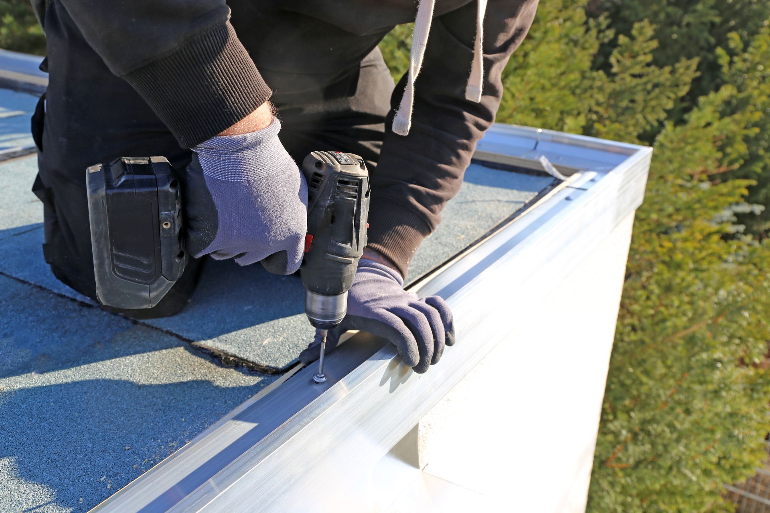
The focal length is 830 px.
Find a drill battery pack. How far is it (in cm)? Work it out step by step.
Location: (135, 231)
Opposite edges: (134, 157), (137, 308)
Size in the image = √((137 - 134)² + (308 - 157)²) = 151 px
True size ≈ 11.7 cm
Distance = focal length · true size / size in the image = 830 · 11.7 / 151 = 64.3 cm
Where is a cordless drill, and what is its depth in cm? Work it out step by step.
Location: (159, 232)
Opposite edges: (92, 230), (365, 237)
Size in the image = √((365 - 92)² + (237 - 230)²) = 273 px
True size ≈ 21.9 cm
Distance = focal length · true size / size in the image = 830 · 21.9 / 273 = 66.6 cm
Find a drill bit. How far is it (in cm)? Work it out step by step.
Location: (320, 358)
Opposite edges: (319, 382), (324, 329)
Size in the image = √((324 - 319)² + (382 - 329)²) = 53 px
True size ≈ 4.4 cm
Distance = focal length · true size / size in the image = 830 · 4.4 / 53 = 68.9 cm
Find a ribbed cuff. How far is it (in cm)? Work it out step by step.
Location: (202, 86)
Opposite edges: (144, 100), (256, 71)
Size in the image = √((256 - 144)² + (100 - 71)²) = 116 px
True size ≈ 8.5 cm
Distance = focal length · true size / size in the image = 830 · 8.5 / 116 = 60.8 cm
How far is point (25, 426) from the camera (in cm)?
66.2
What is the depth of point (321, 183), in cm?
67.4
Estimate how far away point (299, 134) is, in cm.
93.7
